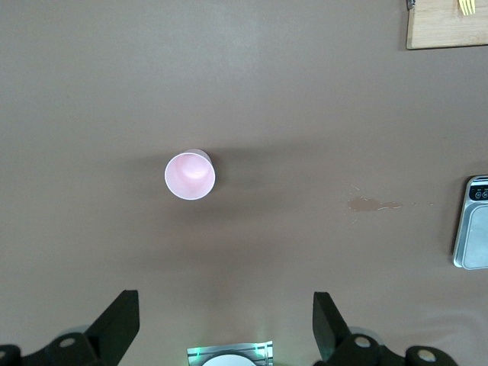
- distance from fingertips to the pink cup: 15.3 inches.
